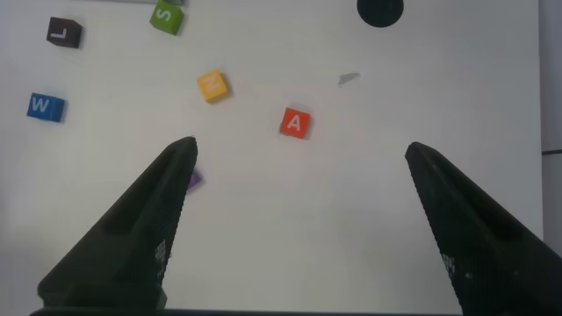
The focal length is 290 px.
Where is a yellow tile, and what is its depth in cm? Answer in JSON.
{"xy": [212, 83], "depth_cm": 33.7}
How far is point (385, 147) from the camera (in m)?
0.350
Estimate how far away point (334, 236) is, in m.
0.345
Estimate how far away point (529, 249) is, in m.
0.071
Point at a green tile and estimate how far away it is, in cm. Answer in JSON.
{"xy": [167, 17], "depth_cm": 34.0}
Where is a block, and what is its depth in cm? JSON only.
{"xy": [65, 30], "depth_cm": 34.0}
